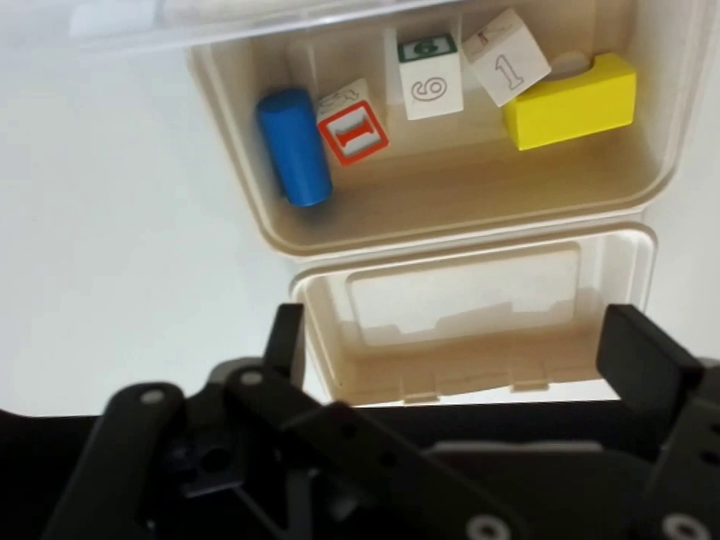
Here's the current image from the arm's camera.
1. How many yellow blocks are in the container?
One
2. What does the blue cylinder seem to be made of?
It seems to be made of painted wood.
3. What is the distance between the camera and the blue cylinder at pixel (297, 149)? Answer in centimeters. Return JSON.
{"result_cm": 29.4}
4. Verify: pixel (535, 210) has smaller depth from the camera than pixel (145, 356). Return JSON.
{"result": true}
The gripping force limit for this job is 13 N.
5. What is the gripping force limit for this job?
13 N
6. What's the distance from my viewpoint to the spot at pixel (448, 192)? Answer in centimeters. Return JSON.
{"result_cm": 32.5}
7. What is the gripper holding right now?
Nothing
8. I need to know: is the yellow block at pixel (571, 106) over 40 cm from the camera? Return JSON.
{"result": false}
